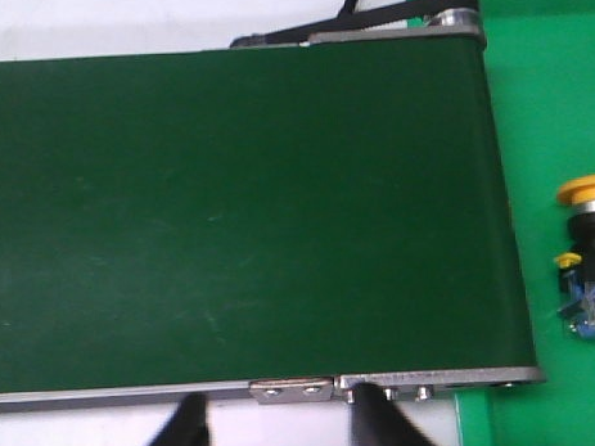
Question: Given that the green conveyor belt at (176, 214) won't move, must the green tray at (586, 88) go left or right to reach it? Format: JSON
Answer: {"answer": "left"}

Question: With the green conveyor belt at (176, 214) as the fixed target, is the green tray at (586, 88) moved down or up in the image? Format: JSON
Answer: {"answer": "down"}

